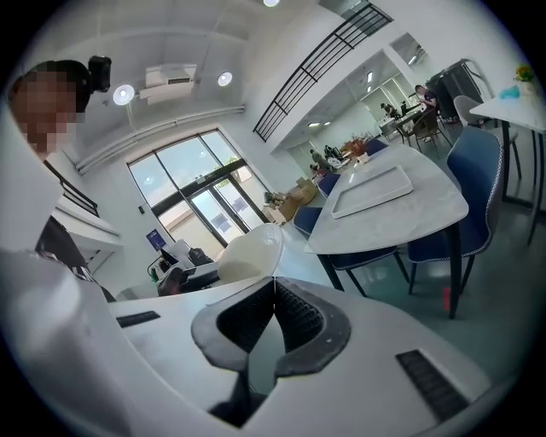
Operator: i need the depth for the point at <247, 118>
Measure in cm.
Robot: 457 cm
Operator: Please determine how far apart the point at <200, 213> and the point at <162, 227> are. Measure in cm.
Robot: 103 cm
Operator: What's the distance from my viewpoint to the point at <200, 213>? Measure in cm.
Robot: 326 cm
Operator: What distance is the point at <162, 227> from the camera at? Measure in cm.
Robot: 249 cm
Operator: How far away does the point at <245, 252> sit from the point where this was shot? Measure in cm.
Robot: 16 cm
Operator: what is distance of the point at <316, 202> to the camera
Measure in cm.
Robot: 344 cm
